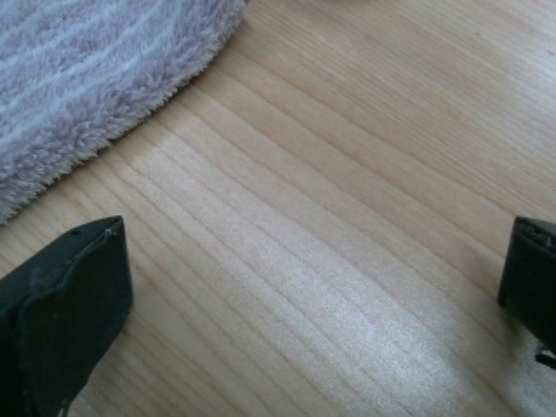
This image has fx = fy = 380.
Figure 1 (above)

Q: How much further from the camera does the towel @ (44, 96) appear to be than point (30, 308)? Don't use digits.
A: Six centimetres
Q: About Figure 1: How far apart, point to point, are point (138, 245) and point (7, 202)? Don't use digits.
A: Four centimetres
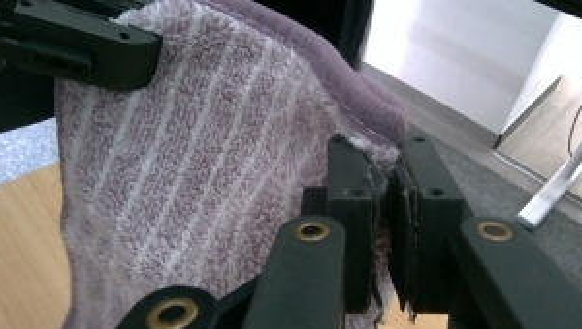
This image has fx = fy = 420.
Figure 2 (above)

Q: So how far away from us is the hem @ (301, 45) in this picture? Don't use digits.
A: Thirteen centimetres
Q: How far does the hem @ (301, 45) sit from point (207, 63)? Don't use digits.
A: Three centimetres
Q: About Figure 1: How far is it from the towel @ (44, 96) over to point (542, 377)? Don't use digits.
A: Fifteen centimetres
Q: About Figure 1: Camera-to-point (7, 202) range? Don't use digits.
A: Eleven centimetres
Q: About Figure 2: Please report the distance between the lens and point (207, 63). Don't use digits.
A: Fourteen centimetres
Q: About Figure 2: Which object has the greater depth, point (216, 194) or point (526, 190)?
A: Point (526, 190)
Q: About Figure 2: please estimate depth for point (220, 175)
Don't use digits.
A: Fifteen centimetres
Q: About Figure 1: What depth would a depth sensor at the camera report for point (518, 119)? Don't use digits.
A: Twelve centimetres
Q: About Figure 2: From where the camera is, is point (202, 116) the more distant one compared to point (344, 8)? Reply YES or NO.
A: NO
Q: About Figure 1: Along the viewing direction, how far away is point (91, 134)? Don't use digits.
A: Eleven centimetres
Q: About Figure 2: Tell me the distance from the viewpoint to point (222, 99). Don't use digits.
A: Fourteen centimetres
